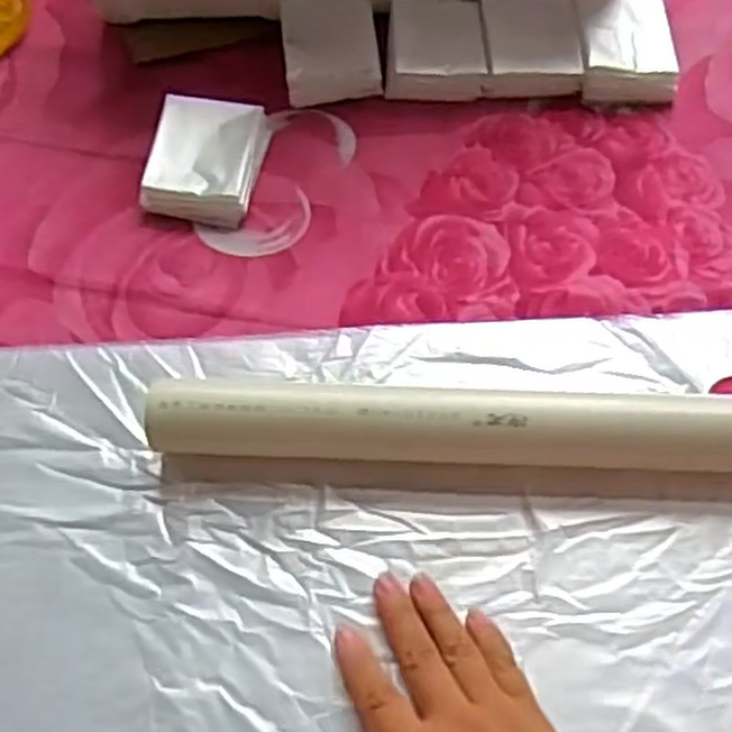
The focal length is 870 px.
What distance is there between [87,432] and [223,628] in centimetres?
13.5

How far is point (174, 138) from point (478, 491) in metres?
0.298

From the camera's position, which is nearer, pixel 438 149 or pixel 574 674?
pixel 574 674

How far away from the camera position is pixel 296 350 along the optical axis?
0.502m

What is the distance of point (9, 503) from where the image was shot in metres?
0.467

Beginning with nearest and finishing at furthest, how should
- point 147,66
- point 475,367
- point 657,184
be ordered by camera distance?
point 475,367 < point 657,184 < point 147,66

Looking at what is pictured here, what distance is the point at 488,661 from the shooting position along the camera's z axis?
0.400 meters

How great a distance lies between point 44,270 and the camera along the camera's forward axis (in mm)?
537

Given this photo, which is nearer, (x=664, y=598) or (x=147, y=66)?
(x=664, y=598)

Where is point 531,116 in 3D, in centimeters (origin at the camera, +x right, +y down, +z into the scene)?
(11.3, -17.0, 58.3)

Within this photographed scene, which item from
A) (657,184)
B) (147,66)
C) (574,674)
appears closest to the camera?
(574,674)

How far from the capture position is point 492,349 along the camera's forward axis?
0.494 m

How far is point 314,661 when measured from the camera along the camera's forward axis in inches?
16.57

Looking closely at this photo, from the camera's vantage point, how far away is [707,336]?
1.607ft

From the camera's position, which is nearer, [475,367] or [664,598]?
[664,598]

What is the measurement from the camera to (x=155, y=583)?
1.455 ft

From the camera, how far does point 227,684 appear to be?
16.49 inches

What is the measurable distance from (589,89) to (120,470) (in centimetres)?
39.0

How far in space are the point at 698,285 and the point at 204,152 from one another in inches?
12.49

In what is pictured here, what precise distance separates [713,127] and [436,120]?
186 mm

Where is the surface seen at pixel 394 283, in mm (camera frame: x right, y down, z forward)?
(17, -50, 520)

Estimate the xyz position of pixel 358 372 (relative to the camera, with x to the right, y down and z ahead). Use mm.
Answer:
(-4, 3, 492)

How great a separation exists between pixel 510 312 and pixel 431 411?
3.93 inches
